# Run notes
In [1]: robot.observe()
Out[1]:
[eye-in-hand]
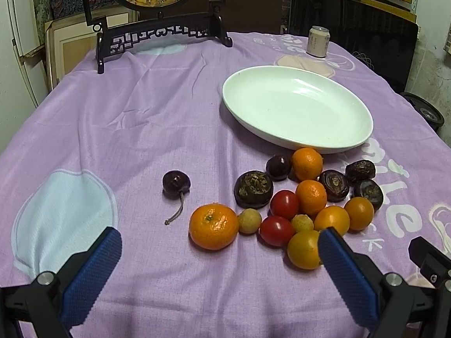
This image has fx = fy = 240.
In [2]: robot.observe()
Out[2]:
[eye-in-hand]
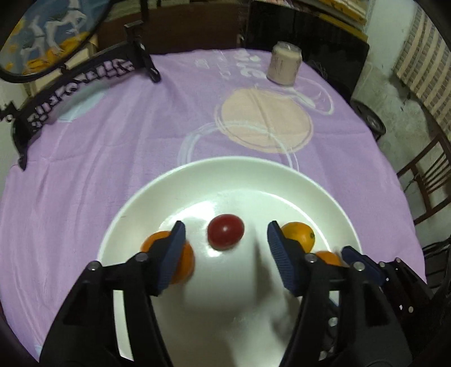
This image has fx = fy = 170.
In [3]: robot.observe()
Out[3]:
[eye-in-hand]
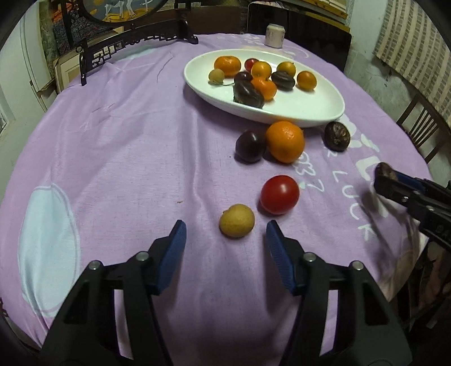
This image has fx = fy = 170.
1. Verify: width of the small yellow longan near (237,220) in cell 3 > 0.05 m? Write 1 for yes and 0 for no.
0
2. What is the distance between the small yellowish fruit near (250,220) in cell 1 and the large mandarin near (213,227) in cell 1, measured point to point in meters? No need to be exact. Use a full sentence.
As the crow flies, the small yellowish fruit near (250,220) in cell 1 to the large mandarin near (213,227) in cell 1 is 0.04 m.
